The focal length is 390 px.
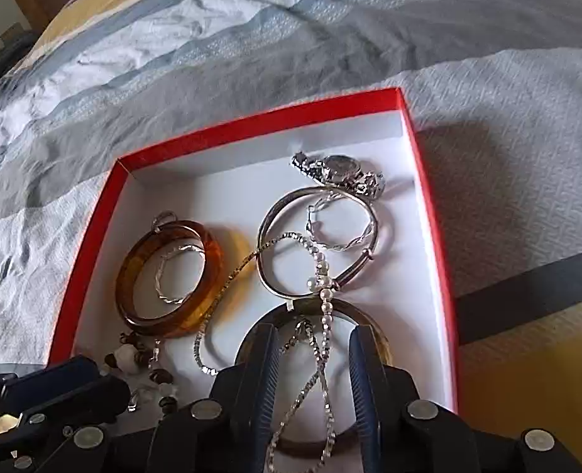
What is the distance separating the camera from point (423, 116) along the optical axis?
233mm

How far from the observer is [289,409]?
16.1cm

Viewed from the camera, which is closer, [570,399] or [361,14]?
[570,399]

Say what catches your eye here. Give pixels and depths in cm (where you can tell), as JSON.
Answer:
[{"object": "metal watch", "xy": [340, 171], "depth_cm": 22.5}, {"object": "fine silver chain", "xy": [326, 333]}]

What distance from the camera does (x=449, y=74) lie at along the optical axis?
0.811 feet

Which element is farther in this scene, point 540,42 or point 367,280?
point 540,42

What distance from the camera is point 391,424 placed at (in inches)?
2.87

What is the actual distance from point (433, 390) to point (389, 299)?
0.048 metres

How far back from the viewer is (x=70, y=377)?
16.0 cm

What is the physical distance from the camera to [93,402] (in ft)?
0.447

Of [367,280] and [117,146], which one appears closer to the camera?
[367,280]

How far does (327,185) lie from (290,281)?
62 millimetres

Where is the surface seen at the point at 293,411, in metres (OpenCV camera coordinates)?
(0.001, 0.077, 0.159)

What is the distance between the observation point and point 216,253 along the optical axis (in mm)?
216

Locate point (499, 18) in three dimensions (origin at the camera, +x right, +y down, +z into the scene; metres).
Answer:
(0.194, -0.208, 0.286)

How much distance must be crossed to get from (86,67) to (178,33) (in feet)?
0.813

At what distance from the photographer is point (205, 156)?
0.844 ft

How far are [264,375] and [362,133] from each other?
177 millimetres
